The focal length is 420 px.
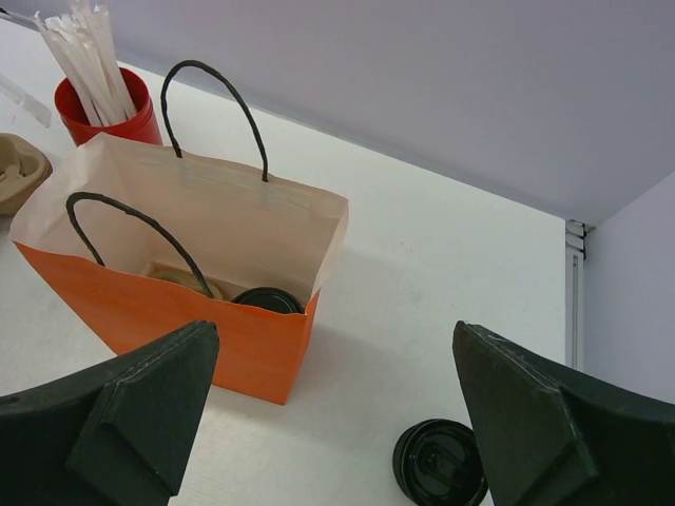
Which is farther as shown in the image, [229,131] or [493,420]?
[229,131]

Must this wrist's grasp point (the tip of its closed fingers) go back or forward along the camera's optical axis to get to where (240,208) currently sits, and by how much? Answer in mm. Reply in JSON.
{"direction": "forward", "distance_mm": 235}

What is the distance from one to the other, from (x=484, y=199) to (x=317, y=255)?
42.7cm

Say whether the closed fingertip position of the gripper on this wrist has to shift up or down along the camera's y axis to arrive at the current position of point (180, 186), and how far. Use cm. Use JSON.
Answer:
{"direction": "up", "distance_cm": 7.8}

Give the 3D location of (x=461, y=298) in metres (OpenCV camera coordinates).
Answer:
(0.189, 0.071, 0.621)

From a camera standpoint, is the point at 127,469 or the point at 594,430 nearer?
the point at 594,430

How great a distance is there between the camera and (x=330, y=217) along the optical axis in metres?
0.363

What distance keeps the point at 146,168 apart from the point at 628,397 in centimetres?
37.1

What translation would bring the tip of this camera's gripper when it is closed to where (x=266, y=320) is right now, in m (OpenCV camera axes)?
(-0.045, 0.029, 0.139)

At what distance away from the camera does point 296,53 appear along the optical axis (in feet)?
2.098

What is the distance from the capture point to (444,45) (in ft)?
1.838

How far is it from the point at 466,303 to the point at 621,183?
322mm

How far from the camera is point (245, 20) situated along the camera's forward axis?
0.619 metres

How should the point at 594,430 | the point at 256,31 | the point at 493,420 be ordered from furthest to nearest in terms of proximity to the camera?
the point at 256,31
the point at 493,420
the point at 594,430

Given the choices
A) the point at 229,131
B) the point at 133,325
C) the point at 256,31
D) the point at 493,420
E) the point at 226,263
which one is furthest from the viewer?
the point at 229,131

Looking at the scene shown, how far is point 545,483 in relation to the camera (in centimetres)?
7.8

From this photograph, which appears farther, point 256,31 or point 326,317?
point 256,31

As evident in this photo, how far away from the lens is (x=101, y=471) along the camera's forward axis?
2.94 inches

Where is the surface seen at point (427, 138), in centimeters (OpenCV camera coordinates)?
(15.6, -19.0, 69.8)

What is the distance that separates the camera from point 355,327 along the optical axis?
571 millimetres

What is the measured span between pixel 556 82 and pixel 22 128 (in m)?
0.783

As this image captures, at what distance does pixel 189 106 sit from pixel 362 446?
1.969 ft

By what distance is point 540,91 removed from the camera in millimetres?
571

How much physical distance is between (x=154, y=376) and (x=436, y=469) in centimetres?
41.0

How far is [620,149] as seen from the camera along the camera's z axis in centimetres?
60.6

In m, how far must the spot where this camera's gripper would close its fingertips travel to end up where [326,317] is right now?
0.427

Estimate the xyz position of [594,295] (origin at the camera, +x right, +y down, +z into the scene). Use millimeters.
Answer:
(429, 73, 682)
